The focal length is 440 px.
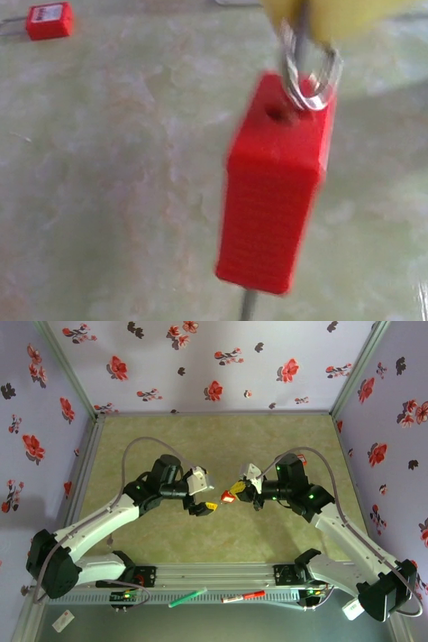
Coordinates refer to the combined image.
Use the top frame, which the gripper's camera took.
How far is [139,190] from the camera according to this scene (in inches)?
14.30

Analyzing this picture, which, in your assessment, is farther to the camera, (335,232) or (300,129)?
(335,232)

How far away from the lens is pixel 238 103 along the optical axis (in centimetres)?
41.4

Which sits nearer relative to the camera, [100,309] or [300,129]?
[300,129]

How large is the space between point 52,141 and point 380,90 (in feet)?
0.995

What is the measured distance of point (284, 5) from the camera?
8.2 centimetres

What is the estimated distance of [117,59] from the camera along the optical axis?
46.6 centimetres

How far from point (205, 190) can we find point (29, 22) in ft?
0.965

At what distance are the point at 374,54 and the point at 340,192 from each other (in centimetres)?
16.7

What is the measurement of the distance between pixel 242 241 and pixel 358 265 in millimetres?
234

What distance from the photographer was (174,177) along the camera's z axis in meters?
0.369

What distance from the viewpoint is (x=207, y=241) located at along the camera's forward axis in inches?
12.99

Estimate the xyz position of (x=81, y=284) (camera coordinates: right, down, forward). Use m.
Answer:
(-0.098, 0.092, 0.316)

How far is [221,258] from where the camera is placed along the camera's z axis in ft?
0.362

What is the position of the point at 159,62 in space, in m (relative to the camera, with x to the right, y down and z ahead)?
(-0.057, -0.101, 0.458)

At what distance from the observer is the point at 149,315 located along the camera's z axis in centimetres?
29.8
